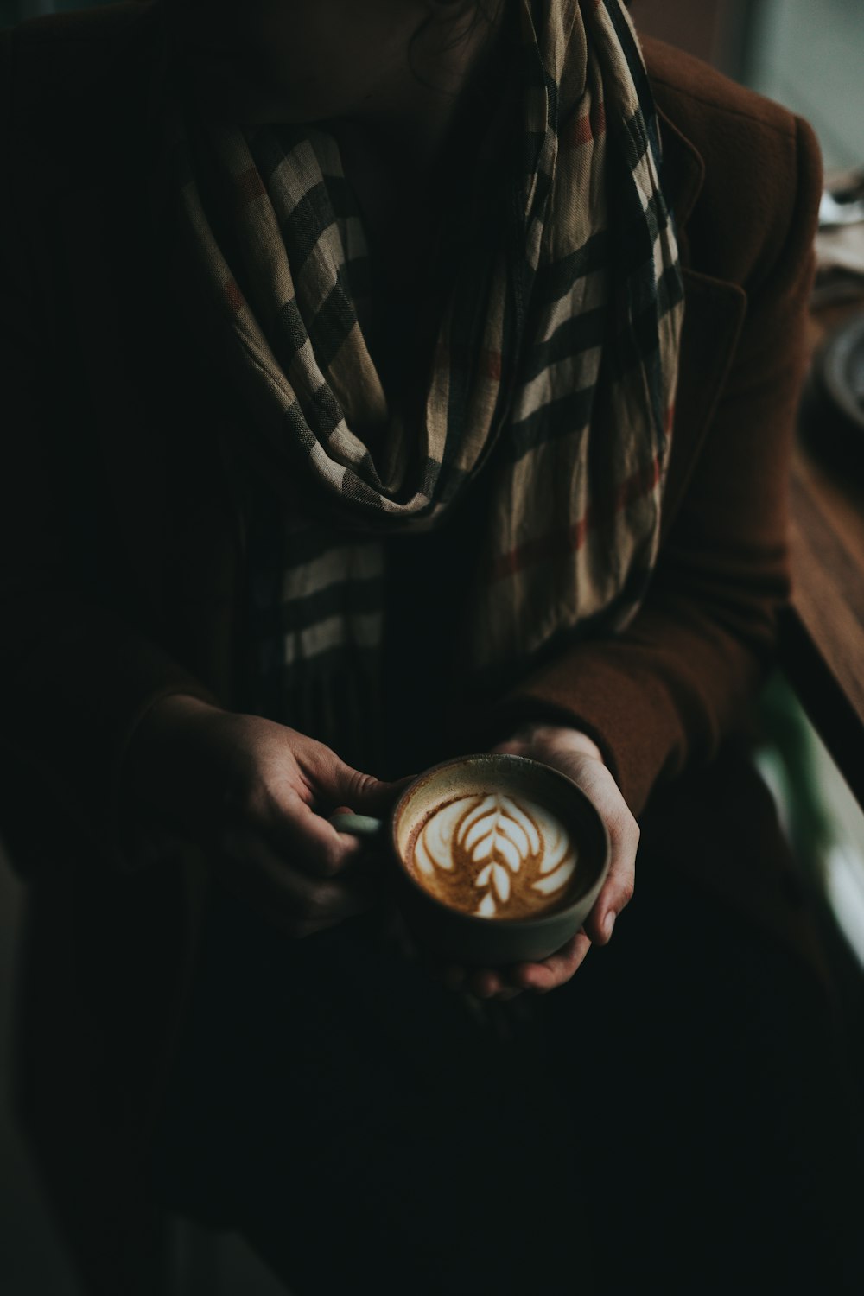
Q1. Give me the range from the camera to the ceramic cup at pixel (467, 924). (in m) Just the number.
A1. 0.587

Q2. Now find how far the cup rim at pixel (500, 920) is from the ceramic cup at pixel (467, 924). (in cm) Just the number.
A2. 1.4

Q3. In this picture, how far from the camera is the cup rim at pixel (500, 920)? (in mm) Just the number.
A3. 586

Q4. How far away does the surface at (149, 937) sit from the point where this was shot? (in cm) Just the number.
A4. 86.9

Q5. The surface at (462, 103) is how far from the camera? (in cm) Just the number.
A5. 72.4

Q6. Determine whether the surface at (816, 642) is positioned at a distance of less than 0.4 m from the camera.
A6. no

